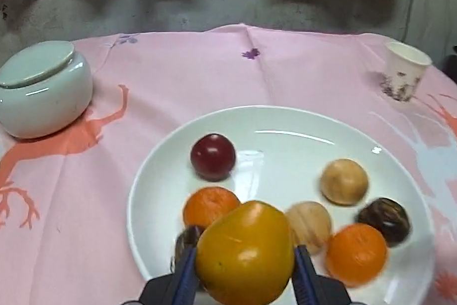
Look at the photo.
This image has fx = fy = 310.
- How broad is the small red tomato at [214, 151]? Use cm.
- ~3.9 cm
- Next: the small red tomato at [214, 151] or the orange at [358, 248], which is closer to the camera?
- the orange
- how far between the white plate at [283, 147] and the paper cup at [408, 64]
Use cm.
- ~23.5 cm
